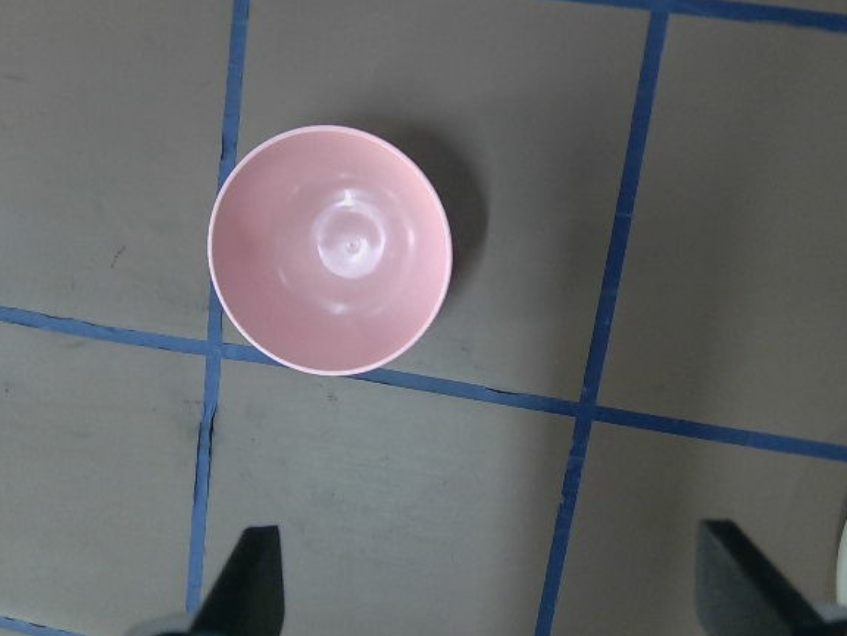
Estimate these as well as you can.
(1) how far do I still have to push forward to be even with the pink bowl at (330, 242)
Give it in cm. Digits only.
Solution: 26.2
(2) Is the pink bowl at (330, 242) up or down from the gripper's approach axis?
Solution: up
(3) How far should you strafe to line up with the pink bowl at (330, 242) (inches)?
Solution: left by 2.9
